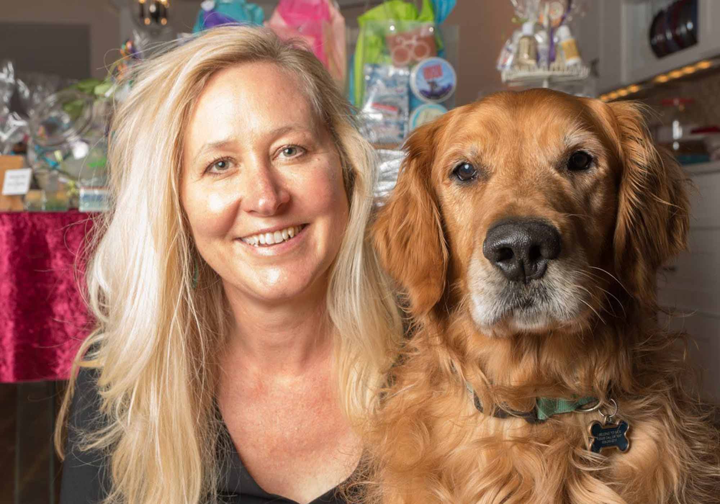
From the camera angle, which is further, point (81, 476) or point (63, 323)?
point (63, 323)

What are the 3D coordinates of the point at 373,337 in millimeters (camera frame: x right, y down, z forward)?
(29, 182, 1592)

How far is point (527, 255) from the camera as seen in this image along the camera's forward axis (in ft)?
3.77

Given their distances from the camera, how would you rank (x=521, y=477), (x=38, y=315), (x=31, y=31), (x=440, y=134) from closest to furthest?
(x=521, y=477)
(x=440, y=134)
(x=38, y=315)
(x=31, y=31)

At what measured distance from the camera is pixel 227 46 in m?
1.56

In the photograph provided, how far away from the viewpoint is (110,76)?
2312 millimetres

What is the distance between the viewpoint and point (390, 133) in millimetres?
2412

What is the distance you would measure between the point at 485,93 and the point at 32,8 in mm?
5131

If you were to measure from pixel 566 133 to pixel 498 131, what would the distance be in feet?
0.38

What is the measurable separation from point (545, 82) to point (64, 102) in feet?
5.16

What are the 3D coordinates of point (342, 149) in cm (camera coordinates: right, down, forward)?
(-4, -22, 165)

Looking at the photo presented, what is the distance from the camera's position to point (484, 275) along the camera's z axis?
120cm

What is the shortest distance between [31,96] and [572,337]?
226cm

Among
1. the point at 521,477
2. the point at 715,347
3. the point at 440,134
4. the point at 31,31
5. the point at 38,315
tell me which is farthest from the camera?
the point at 31,31

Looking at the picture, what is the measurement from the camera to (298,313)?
5.36 ft

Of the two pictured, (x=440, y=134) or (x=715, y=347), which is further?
(x=715, y=347)

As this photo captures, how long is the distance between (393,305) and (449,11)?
129cm

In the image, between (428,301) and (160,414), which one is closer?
(428,301)

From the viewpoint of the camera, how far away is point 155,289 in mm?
1625

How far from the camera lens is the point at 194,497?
4.99ft

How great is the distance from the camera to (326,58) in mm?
2502

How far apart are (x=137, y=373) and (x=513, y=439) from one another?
0.82 meters

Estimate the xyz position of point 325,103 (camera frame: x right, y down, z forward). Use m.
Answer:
(-0.07, -0.32, 1.63)
